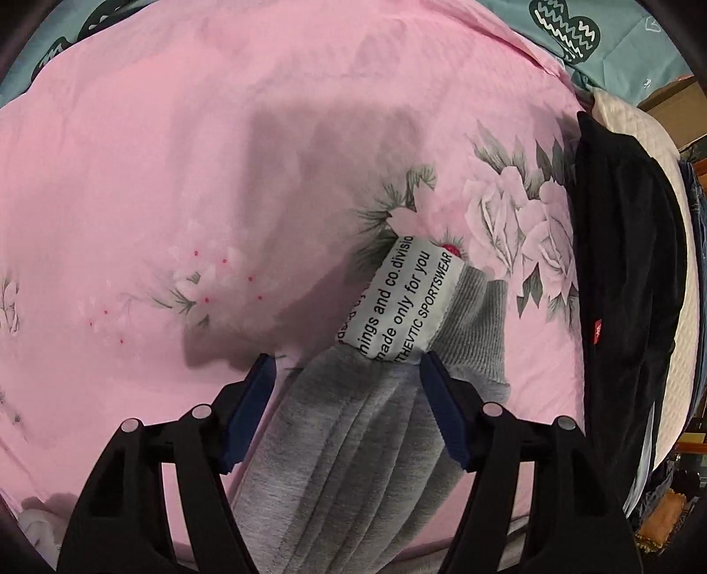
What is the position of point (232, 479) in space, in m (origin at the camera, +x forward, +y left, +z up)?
(0.108, 0.062, -0.099)

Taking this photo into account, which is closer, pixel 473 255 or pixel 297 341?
pixel 297 341

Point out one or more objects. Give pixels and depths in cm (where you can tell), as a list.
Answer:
- black garment (627, 274)
- white printed label (402, 300): 11.5 cm
- pants (353, 441): 11.1 cm

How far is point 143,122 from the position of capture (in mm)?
96

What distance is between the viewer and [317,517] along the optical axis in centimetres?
10.3

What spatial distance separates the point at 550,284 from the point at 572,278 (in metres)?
0.038

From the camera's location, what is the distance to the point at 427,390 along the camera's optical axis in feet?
0.345

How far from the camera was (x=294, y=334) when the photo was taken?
0.397 feet

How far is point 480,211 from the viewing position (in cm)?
14.6

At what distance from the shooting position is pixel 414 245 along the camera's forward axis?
11.8cm

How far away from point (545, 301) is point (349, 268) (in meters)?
0.146

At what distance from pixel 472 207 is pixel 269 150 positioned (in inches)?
4.56

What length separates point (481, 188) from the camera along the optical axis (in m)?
0.147

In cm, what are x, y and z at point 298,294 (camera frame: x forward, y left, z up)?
(12.2, 2.3, -0.2)

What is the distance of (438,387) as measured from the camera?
0.096 meters

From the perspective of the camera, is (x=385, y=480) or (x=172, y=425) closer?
(x=172, y=425)

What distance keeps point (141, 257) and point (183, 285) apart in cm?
2.8

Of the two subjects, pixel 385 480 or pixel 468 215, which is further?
pixel 468 215
